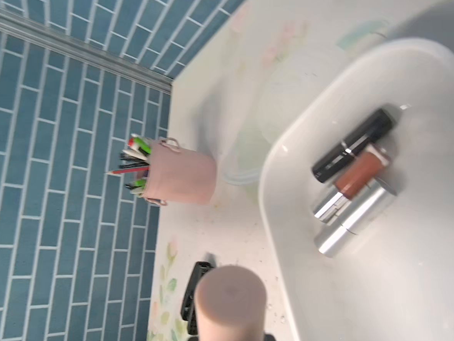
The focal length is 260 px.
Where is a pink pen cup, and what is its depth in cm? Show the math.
Pixel: (181, 174)
Endpoints: (149, 168), (216, 179)
Span in pixels = sqrt((216 - 149)^2 + (179 - 168)^2) = 68 px
Actual span ≈ 11.5 cm
Depth = focal length * actual span / span in pixels = 260 * 11.5 / 68 = 44.0 cm
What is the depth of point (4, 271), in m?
0.569
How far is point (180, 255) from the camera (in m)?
0.538
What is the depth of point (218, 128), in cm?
46.8
